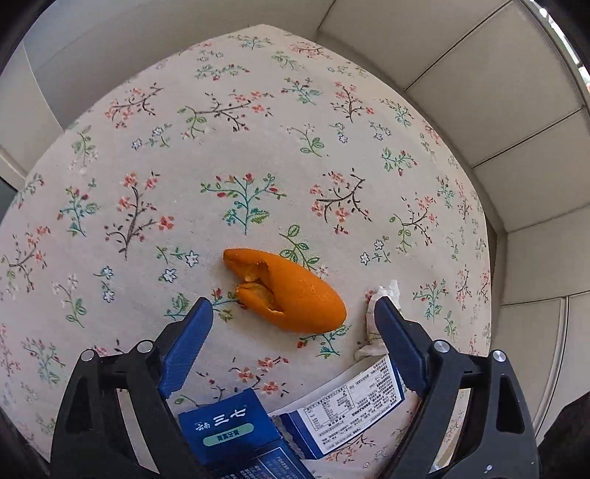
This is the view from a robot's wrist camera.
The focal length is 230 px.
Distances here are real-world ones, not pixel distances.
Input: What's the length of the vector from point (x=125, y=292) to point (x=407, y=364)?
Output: 0.159 m.
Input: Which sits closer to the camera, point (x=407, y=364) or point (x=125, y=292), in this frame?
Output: Point (x=407, y=364).
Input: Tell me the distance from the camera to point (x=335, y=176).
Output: 0.179 m.
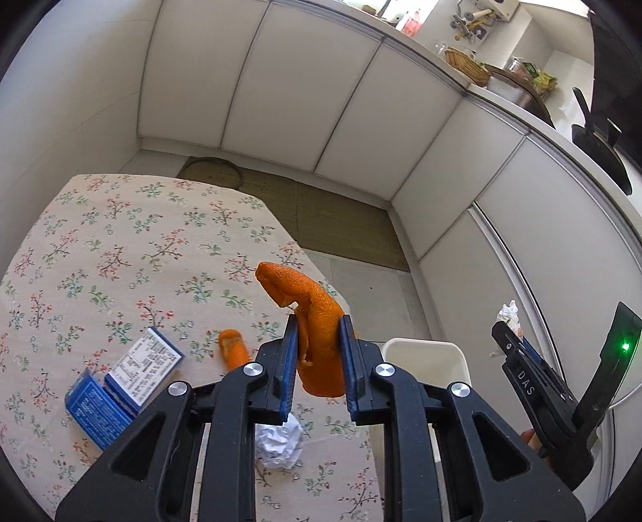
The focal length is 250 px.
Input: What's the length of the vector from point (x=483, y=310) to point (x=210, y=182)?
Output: 1.031 m.
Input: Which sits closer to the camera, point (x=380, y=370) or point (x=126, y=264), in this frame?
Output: Point (x=380, y=370).
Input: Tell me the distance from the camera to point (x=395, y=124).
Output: 0.852 m.
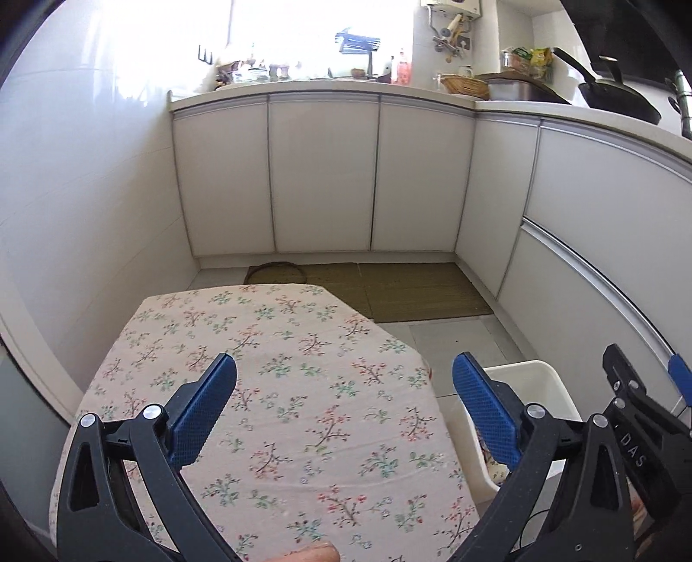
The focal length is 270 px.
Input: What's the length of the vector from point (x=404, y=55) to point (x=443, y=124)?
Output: 0.746 m.
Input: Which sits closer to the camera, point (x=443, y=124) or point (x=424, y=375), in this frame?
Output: Point (x=424, y=375).
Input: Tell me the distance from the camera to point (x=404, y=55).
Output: 1.113 m.
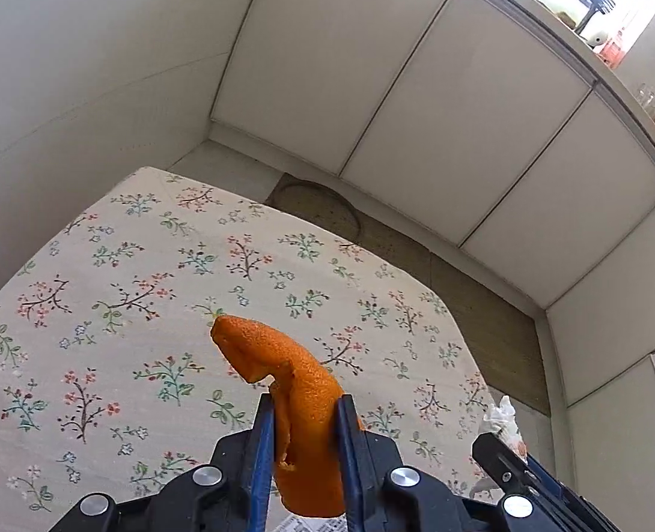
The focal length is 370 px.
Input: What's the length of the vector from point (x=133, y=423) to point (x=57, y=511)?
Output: 0.097 m.
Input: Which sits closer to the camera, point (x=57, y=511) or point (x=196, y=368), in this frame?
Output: Point (x=57, y=511).
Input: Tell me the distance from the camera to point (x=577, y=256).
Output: 0.964 m.
